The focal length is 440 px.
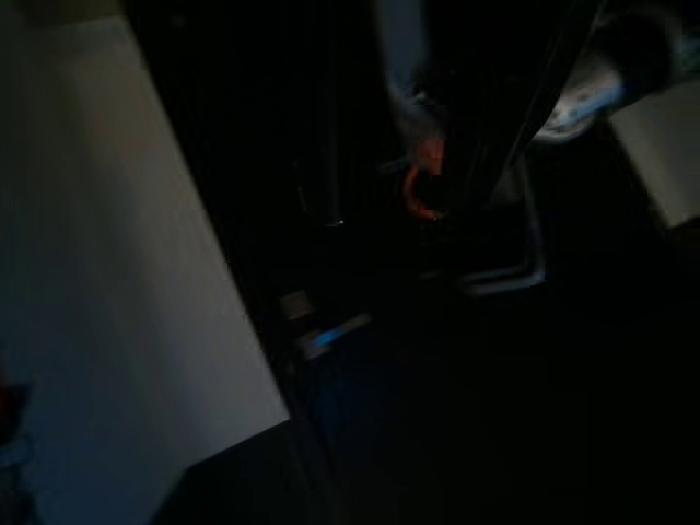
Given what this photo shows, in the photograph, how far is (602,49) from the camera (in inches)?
11.47

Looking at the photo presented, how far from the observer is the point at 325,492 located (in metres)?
0.886

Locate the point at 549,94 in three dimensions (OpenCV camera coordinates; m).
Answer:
(0.032, -0.028, 0.070)

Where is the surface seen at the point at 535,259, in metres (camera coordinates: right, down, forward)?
(0.100, -0.005, 0.233)

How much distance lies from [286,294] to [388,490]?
46.6 centimetres

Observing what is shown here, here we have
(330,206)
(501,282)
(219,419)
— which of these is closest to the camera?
(330,206)

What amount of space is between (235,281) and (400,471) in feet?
1.750

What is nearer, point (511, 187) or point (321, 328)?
point (511, 187)

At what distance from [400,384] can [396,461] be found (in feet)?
0.523

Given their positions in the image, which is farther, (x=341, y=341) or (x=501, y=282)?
(x=341, y=341)

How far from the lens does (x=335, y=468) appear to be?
35.18 inches

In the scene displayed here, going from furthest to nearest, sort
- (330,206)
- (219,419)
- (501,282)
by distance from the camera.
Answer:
(219,419) > (501,282) > (330,206)

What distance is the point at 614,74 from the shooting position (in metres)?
0.290

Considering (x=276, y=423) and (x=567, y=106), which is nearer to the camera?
(x=567, y=106)

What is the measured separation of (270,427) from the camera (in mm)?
887

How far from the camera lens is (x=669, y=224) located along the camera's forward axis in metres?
1.219

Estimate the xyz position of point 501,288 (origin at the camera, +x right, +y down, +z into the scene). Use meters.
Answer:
(0.085, 0.011, 0.244)

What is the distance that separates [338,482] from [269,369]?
0.900 feet

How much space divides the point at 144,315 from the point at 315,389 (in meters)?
0.376

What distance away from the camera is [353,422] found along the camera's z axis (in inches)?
35.92

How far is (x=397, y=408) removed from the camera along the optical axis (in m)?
0.932

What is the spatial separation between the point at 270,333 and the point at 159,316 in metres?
0.225

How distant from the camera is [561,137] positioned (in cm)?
30.3
